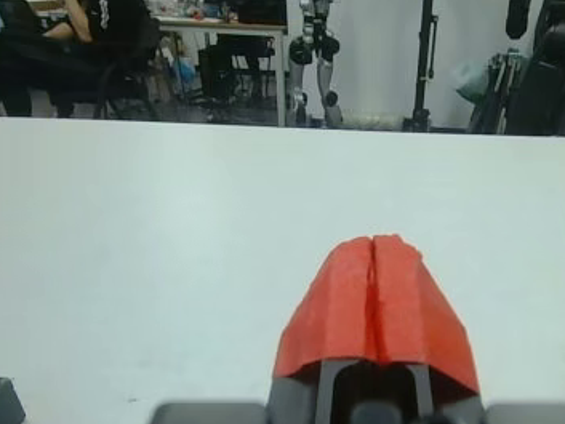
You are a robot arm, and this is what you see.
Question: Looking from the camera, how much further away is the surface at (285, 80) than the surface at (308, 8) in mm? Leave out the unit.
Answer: 587

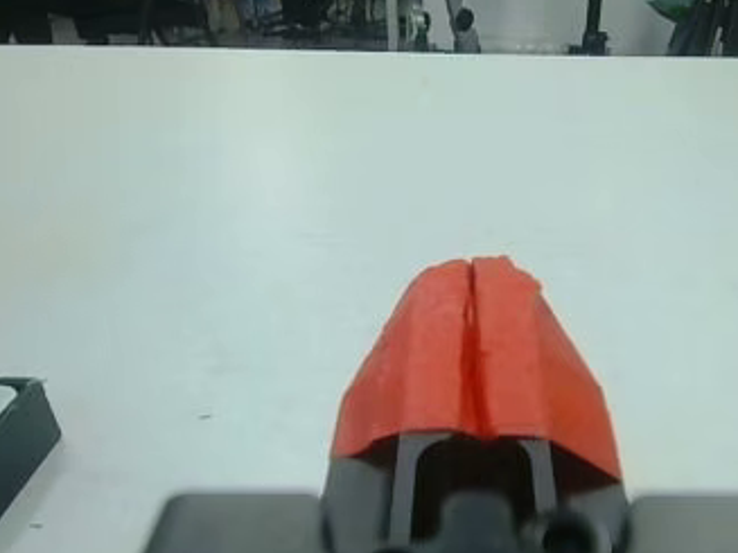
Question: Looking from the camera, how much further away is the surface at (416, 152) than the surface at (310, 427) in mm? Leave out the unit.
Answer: 216

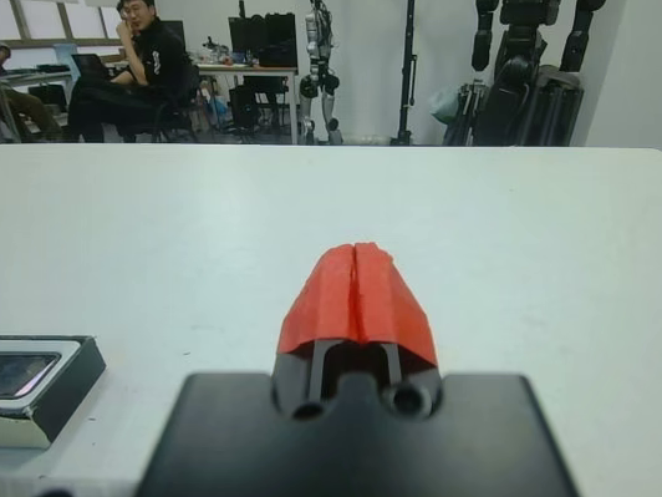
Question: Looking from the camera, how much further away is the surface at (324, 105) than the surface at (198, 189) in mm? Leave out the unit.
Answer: 1891

